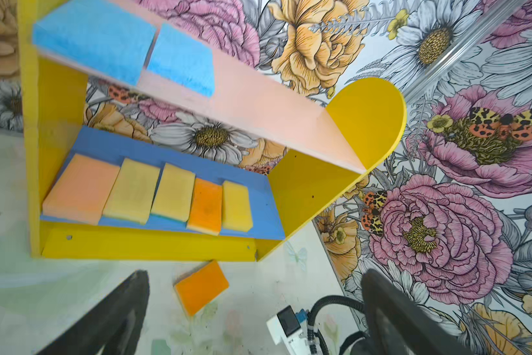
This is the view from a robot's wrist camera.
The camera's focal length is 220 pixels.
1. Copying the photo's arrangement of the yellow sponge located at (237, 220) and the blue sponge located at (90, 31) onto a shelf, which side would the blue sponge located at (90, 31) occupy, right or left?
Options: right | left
left
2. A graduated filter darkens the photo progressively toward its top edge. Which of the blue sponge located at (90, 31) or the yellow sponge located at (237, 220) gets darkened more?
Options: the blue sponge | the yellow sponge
the blue sponge
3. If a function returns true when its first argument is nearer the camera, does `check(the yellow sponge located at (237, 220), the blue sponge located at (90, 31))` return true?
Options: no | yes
no
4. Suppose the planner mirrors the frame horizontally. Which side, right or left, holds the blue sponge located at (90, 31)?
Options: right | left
right
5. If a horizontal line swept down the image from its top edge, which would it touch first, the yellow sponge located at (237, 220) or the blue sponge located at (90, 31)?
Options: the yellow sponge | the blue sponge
the blue sponge
